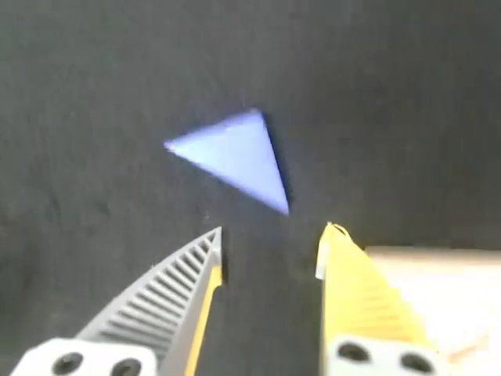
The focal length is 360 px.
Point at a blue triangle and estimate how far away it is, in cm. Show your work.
Position in the image: (232, 160)
Edges: (224, 181), (262, 113)
Size in pixels = sqrt((262 - 224)^2 + (181 - 113)^2) = 78 px
True size ≈ 3.6 cm
Depth = focal length * true size / size in pixels = 360 * 3.6 / 78 = 16.6 cm
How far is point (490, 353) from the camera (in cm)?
19.8
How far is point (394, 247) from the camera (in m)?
0.181
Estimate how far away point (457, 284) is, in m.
0.185
